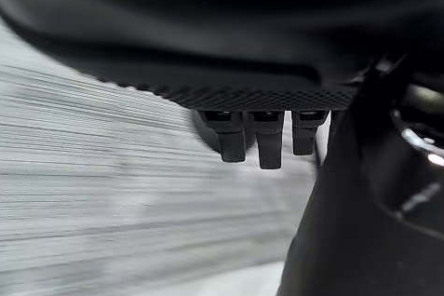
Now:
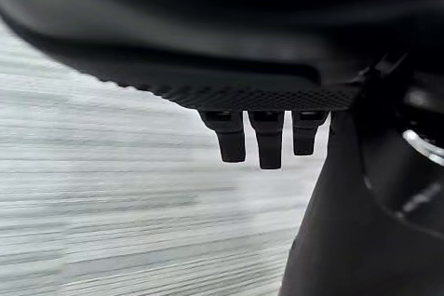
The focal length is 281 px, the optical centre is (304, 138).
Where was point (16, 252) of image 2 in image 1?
out of view
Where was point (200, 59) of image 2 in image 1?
on the gripper
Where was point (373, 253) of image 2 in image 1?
on the gripper
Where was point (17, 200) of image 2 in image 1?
out of view
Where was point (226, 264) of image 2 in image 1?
out of view
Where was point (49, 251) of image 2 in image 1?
out of view
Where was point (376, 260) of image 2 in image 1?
on the gripper
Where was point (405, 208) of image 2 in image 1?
on the gripper
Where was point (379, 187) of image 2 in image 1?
on the gripper
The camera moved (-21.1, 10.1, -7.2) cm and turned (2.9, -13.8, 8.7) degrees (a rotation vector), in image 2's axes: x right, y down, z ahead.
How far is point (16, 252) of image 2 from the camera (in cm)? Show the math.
Same point in image 1: out of view, so can't triangulate
Estimated depth ≈ 40.3 cm
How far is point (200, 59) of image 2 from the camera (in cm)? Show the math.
Same point in image 1: it moves with the camera, so can't triangulate
Estimated depth ≈ 6.0 cm
